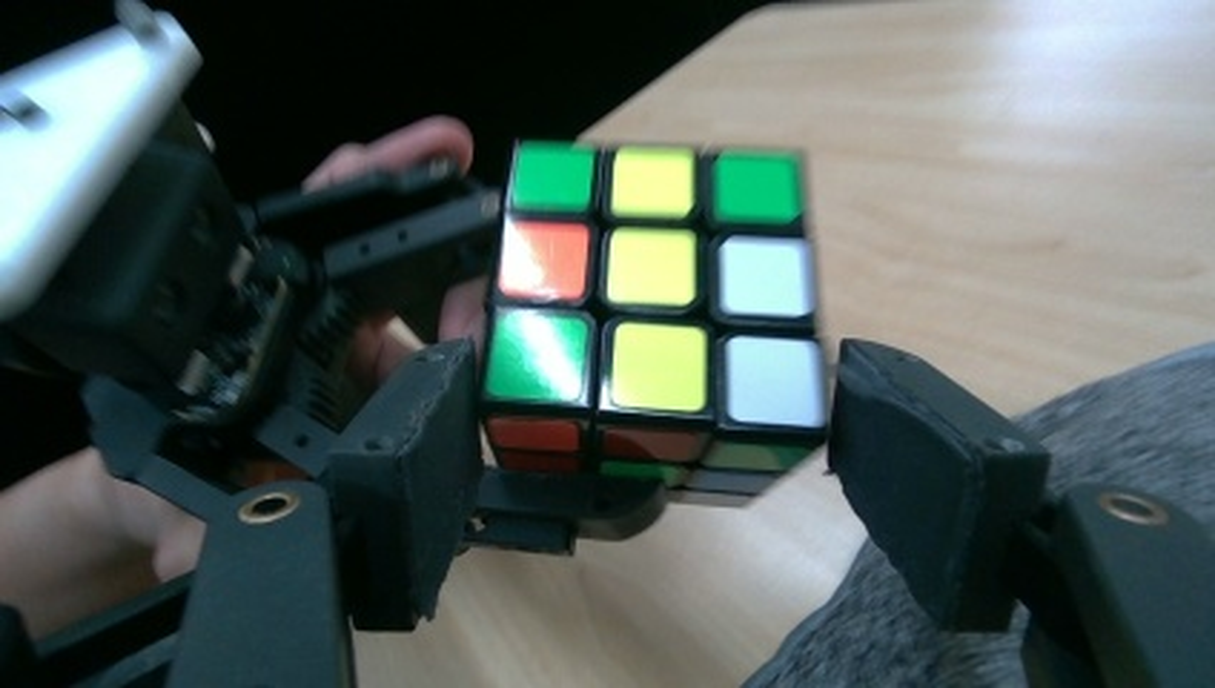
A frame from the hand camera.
Question: Quick check: width of the puzzle cube?
Answer: ~0.052 meters

Question: Is it the grey cloth or the puzzle cube that's closer to the camera?
Answer: the puzzle cube

